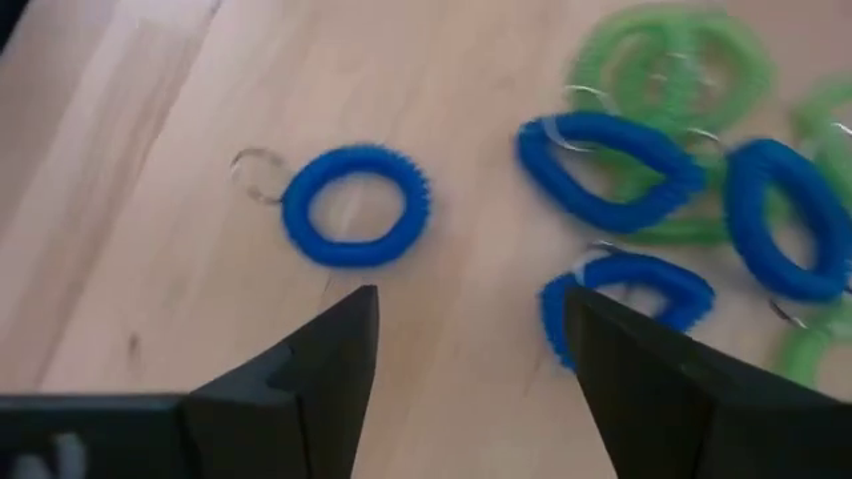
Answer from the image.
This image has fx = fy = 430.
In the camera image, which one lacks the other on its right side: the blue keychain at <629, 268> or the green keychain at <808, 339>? the green keychain
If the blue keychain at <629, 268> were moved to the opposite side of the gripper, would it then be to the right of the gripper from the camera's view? no
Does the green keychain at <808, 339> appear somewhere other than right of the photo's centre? no
